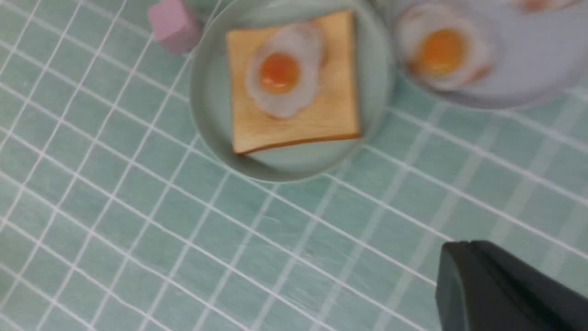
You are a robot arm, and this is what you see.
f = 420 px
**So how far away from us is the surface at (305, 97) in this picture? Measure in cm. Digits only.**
36.8

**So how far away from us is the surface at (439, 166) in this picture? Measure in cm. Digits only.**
36.7

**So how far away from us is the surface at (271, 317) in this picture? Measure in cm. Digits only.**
38.1

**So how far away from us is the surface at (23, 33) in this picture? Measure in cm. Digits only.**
46.0

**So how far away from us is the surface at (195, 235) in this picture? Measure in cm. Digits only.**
40.1

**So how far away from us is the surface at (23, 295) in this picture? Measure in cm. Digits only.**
42.7

